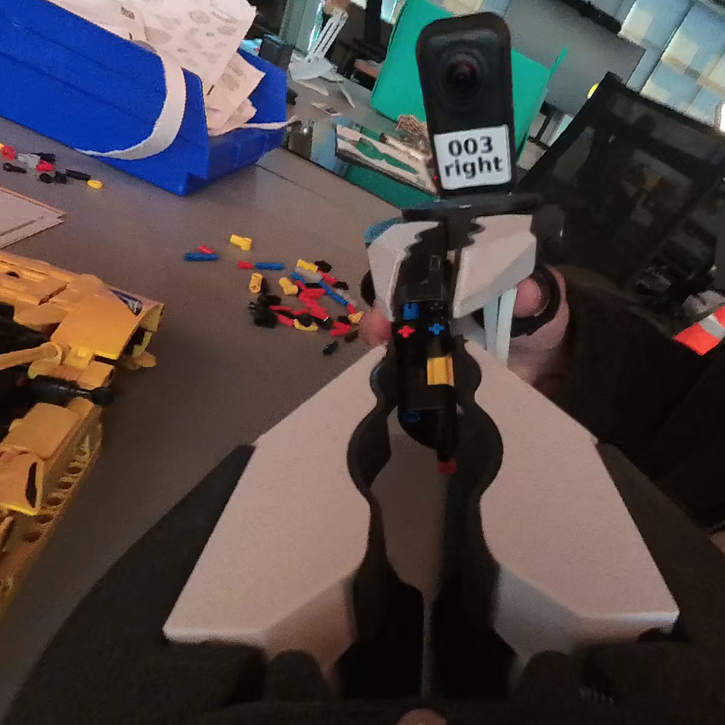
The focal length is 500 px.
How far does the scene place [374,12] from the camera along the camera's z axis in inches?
147.57

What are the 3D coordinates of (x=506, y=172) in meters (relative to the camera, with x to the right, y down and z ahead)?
(0.082, -0.103, 0.272)

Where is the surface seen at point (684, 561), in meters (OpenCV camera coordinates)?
(0.047, 0.029, 0.065)

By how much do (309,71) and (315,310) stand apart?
3.577ft

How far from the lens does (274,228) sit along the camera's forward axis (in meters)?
0.501

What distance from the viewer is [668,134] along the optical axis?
106.6cm

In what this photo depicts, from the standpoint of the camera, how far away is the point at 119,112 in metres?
0.447

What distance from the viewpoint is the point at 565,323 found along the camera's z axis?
0.272 metres

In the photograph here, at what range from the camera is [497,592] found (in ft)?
0.219

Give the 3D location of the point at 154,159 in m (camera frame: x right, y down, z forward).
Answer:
(-0.166, -0.167, 0.461)

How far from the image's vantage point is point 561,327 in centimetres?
26.8

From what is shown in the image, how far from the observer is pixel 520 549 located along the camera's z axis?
70 millimetres

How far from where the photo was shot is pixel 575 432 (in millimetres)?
92

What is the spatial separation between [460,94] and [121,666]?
0.266 metres

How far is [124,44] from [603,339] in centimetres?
40.6
